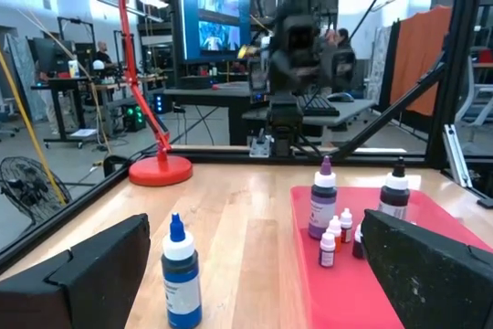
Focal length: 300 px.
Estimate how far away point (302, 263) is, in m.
0.374
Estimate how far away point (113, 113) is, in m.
3.858
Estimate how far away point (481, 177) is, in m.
0.690
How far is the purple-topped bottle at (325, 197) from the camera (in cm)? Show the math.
Real span ≈ 3.4 cm
Endpoints: (311, 197), (336, 198)
Span in the image = √((336 - 311)² + (198 - 197)²) = 25 px
Distance from the camera = focal length · real span / span in the image = 300 · 3.4 / 25 = 40.8 cm
